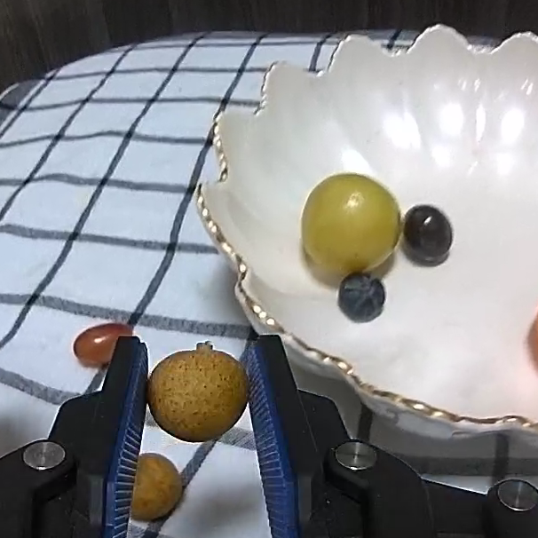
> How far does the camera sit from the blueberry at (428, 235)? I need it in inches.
9.7 inches.
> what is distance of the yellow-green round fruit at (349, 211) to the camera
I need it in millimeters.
237 millimeters.
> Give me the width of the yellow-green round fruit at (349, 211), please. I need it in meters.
0.046 meters.
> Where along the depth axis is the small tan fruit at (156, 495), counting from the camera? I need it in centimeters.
17.7 centimeters.
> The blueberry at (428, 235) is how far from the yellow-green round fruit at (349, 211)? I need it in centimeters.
4.6 centimeters.
